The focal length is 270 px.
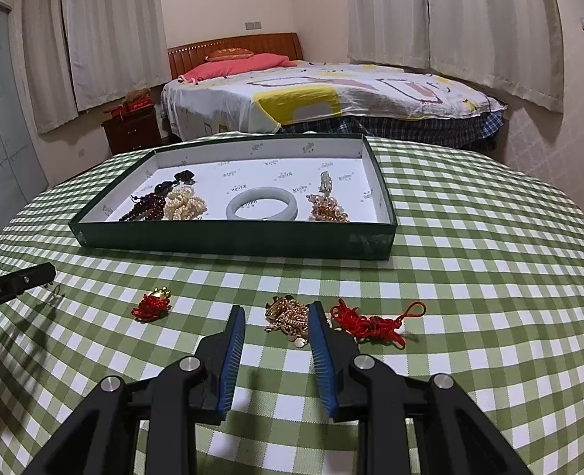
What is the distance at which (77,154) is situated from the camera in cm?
184.5

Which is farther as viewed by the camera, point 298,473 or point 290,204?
point 290,204

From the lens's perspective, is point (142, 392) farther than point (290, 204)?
No

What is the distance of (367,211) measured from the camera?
255 millimetres

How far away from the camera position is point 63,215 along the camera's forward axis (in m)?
0.32

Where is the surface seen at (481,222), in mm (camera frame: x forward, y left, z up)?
(235, -204, 18)

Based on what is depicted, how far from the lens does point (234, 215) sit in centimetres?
25.2

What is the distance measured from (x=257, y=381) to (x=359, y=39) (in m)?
2.32

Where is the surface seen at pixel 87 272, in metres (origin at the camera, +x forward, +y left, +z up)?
(0.212, 0.206, -0.034)

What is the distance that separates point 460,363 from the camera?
0.414ft

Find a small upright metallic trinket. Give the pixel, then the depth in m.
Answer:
(326, 181), 0.295 m

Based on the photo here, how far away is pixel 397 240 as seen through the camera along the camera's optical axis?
221 mm

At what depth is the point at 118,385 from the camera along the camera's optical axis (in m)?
0.06

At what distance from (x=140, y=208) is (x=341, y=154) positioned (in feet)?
0.89

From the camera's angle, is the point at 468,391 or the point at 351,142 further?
the point at 351,142

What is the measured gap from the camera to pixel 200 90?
891 millimetres

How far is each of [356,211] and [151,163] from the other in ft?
1.09

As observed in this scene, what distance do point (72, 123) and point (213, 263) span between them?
8.679 ft

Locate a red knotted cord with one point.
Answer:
(369,326)
